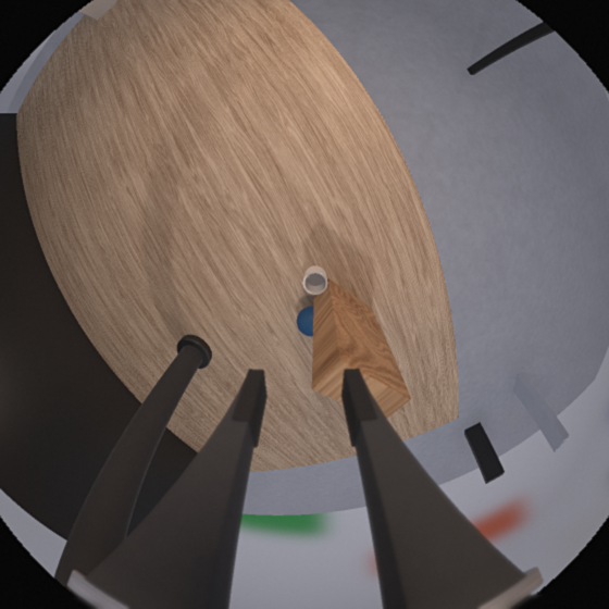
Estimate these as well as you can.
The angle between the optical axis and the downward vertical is 25°.
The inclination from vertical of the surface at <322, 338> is 0°.
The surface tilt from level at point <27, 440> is 90°.
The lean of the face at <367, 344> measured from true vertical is 0°.
